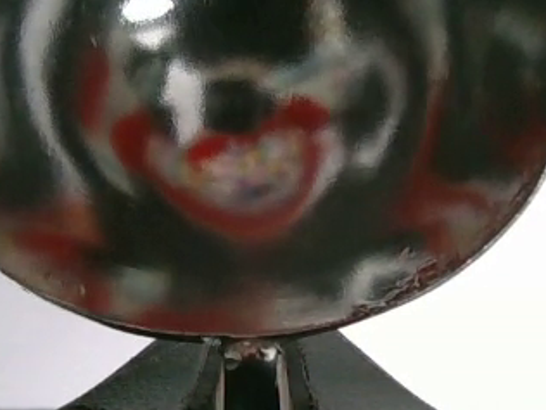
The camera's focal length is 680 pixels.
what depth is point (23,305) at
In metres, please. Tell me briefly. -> Along the camera's viewing axis, point (23,305) is 0.581 m out.
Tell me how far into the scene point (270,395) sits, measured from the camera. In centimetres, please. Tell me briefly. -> The range from the camera to point (270,395) is 9.3 cm.
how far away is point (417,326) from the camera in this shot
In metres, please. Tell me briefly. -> The estimated depth of point (417,326) from the camera is 0.546 m.
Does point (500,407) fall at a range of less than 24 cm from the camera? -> Nope.
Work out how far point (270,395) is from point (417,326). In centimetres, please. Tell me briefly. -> The actual distance between point (270,395) and point (417,326) is close to 47.3 cm.
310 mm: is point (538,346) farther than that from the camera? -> Yep.
